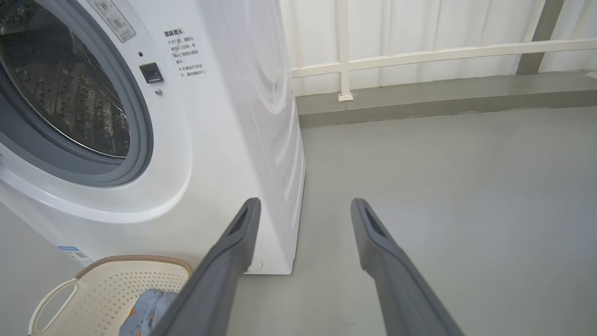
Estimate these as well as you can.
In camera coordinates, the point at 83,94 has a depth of 53cm.
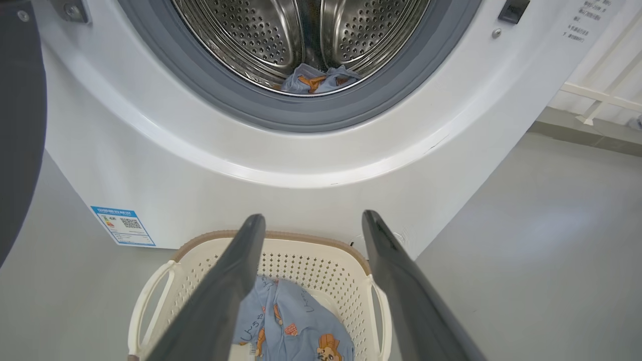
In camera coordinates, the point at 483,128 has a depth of 28cm.
